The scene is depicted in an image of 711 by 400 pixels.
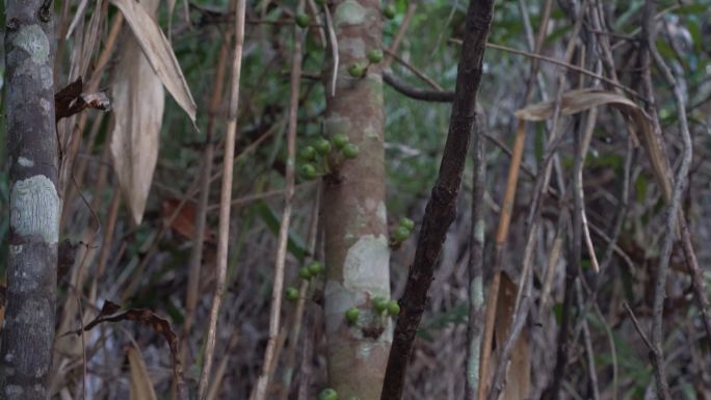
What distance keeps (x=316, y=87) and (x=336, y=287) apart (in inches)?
43.5

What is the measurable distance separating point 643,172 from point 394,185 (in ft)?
2.13

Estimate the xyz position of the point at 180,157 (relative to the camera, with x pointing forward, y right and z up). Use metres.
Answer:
(2.26, -0.45, 0.11)

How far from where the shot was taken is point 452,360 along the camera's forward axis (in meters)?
2.12

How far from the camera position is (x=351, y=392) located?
1.08 m

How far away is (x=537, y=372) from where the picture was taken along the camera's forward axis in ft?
6.79

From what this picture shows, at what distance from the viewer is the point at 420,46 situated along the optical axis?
232 centimetres

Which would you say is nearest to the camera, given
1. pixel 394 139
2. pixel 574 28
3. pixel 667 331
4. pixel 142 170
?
pixel 142 170

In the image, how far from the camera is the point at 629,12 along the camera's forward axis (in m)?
1.91

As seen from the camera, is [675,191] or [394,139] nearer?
[675,191]

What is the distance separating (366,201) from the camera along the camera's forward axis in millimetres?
1187

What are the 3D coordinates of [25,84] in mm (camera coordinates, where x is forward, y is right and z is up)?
(818, -310, 108)

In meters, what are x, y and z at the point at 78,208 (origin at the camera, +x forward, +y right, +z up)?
(2.21, -0.70, -0.02)

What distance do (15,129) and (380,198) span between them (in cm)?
53

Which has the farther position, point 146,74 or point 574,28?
point 574,28

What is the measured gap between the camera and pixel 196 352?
85.7 inches

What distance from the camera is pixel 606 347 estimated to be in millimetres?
1957

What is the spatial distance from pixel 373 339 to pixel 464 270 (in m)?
1.23

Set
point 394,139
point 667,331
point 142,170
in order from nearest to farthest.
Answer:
point 142,170 → point 667,331 → point 394,139

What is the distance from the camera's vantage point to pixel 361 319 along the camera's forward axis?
1.12 m

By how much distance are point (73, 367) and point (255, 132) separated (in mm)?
725

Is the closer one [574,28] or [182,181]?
[574,28]

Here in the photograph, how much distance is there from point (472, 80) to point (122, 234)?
5.63ft
